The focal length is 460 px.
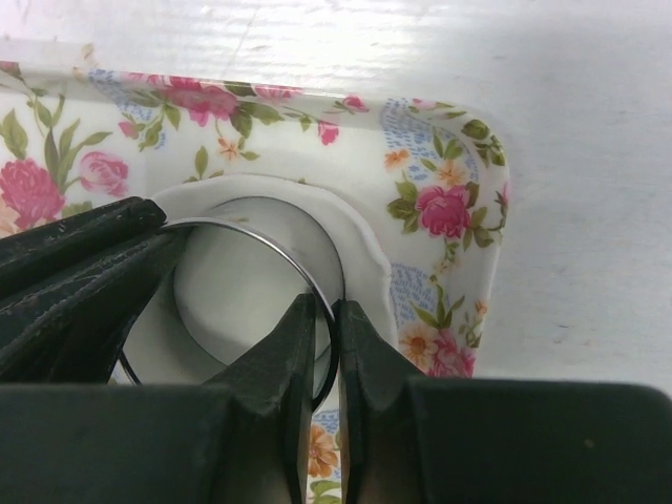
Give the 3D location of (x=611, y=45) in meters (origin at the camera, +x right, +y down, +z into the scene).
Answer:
(0.073, -0.055, 0.120)

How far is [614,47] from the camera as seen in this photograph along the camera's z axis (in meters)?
0.12

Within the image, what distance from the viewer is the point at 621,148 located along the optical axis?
128 mm

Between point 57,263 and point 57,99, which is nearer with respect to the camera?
point 57,263

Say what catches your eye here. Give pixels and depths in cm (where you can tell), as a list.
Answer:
- dough (238,288): 15.7 cm
- silver ring (298,263)
- flower tray (439,211): 14.3 cm

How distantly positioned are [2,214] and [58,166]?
1.36 inches

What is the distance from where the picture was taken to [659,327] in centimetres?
14.3

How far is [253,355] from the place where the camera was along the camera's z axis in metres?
0.09

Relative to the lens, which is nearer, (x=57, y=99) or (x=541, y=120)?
(x=541, y=120)

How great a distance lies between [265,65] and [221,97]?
1.7 centimetres

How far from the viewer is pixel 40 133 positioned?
0.16 meters

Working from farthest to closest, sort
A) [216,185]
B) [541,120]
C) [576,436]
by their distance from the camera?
[216,185]
[541,120]
[576,436]

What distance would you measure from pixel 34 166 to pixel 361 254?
4.78 inches

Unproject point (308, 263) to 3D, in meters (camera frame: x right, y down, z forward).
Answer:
(-0.009, 0.004, 0.151)

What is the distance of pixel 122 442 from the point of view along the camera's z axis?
0.101 ft

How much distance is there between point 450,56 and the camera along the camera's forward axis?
128mm

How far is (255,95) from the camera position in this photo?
13.9 centimetres
